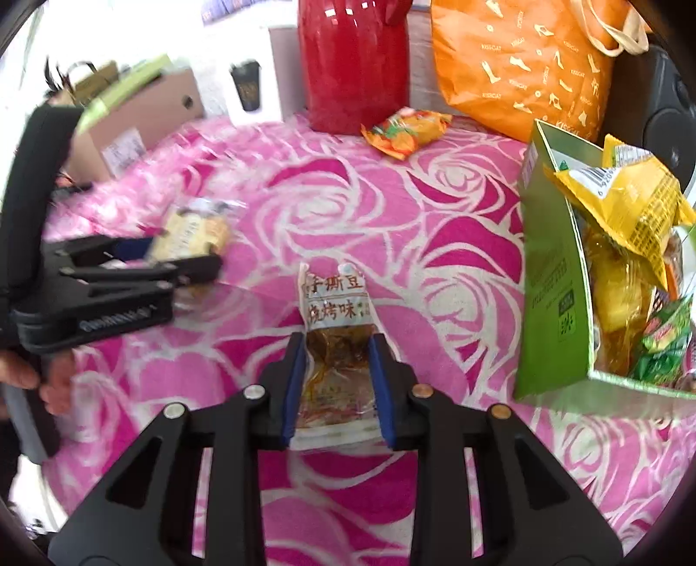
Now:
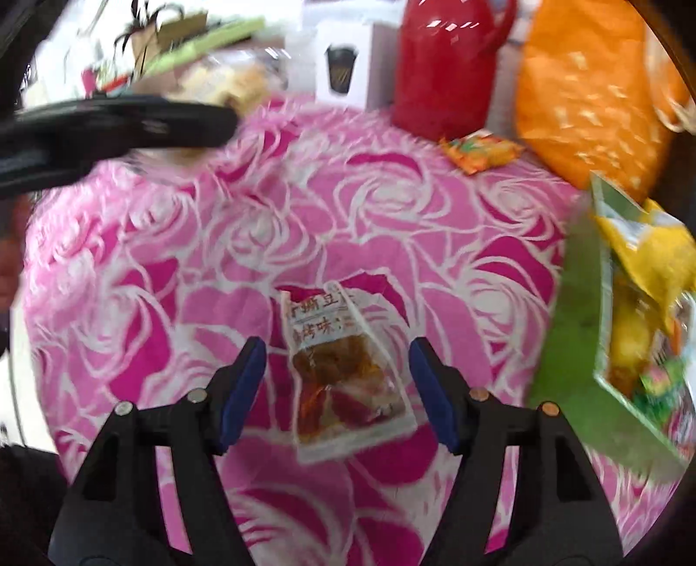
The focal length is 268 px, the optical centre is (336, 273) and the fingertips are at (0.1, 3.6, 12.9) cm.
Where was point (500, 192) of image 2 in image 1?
[438, 170]
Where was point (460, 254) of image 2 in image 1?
[405, 255]
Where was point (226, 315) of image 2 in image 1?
[176, 386]
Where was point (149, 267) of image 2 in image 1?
[101, 348]
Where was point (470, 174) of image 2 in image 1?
[401, 159]
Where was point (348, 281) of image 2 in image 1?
[285, 318]
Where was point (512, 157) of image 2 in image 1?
[442, 129]
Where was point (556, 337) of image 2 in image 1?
[534, 316]
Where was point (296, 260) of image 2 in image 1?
[229, 310]
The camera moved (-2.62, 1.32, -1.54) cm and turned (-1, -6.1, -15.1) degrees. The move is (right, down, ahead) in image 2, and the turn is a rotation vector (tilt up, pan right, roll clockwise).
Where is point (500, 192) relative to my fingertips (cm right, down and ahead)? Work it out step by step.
Same point in image 1: (438, 170)
Lens distortion: too large to triangulate
Depth by eye: about 21.9 cm
Right of the camera: about 16.2 cm
Down from the camera: about -8.0 cm
From the fingertips = (right, down, depth) - fingertips = (16.2, -8.0, 21.9) - (0.1, 3.6, 12.9) = (16.1, -11.6, 9.0) cm
Would the fingertips close on that exact spot? no
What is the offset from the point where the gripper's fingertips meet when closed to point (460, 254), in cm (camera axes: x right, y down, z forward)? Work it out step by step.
Same point in image 1: (405, 255)
Lens distortion: too large to triangulate
Depth by eye: about 17.8 cm
Right of the camera: about 9.0 cm
Down from the camera: about -1.4 cm
From the fingertips = (right, down, depth) - fingertips = (9.0, -1.4, 17.8) - (0.1, 3.6, 12.9) = (8.9, -5.0, 4.9) cm
Would the fingertips close on that exact spot? no
